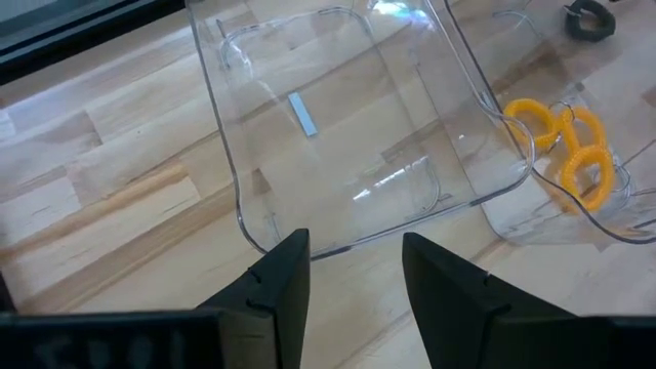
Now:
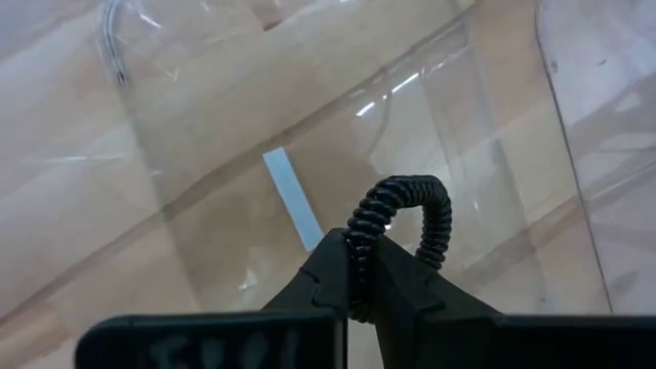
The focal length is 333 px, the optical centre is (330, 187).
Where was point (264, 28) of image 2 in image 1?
[290, 49]
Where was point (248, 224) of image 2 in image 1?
[279, 126]
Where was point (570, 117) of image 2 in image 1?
[430, 84]
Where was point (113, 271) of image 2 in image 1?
[213, 145]
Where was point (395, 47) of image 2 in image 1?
[346, 57]
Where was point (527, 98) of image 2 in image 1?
[408, 77]
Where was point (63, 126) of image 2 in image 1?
[198, 84]
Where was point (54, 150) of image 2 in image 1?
[193, 93]
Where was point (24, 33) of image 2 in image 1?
[188, 50]
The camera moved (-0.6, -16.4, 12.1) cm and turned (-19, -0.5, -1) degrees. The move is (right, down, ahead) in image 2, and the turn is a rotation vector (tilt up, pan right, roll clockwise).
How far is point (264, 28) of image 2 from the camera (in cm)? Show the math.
Same point in image 1: (290, 49)
Lens distortion: small
Corrected for the turn = (290, 49) rotated by (19, 0.5, 1) degrees = (288, -108)
Disparity in y = -108 - 28 = -136 px
Pixels from centre = -108 - 187 = -295 px
Depth = (focal length × move down - pixels from centre × move ahead) / disparity = (333 × (-16.4) - (-295) × 12.1) / (-136) = (-5461.2 - (-3569.5)) / (-136) = -1891.7 / (-136) = 13.9 cm
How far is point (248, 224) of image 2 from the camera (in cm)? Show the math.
Same point in image 1: (279, 126)
Lens distortion: small
Corrected for the turn = (279, 126) rotated by (19, 0.5, 1) degrees = (278, -1)
Disparity in y = -1 - 224 = -225 px
Pixels from centre = -1 - 187 = -188 px
Depth = (focal length × move down - pixels from centre × move ahead) / disparity = (333 × (-16.4) - (-188) × 12.1) / (-225) = (-5461.2 - (-2274.8)) / (-225) = -3186.4 / (-225) = 14.2 cm
